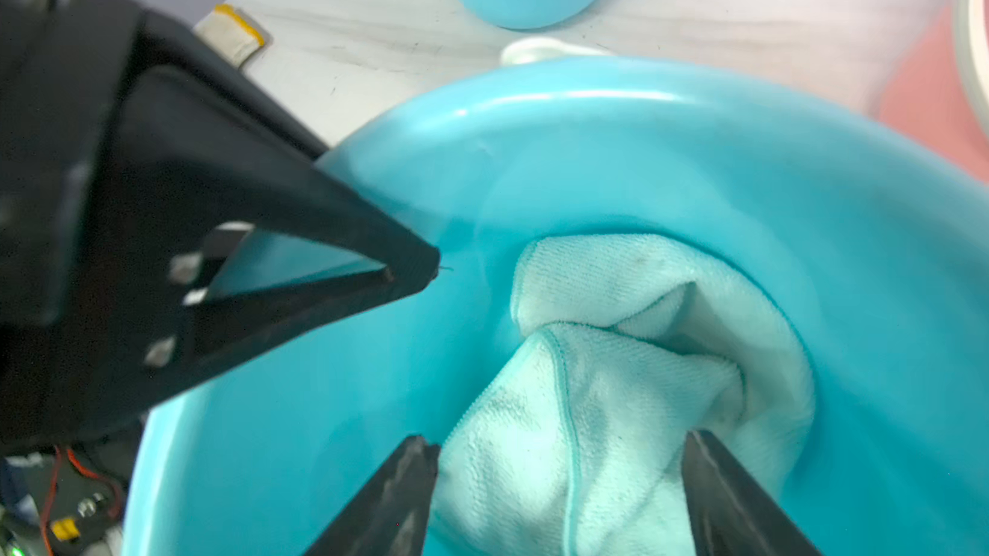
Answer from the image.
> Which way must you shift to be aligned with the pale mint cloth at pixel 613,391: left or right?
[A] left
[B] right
[B]
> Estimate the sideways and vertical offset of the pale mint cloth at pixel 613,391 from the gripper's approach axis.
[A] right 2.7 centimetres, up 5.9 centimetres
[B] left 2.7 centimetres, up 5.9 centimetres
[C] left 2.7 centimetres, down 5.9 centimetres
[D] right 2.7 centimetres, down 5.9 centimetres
[D]
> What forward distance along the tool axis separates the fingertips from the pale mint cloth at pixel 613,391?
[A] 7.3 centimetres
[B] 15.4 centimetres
[A]
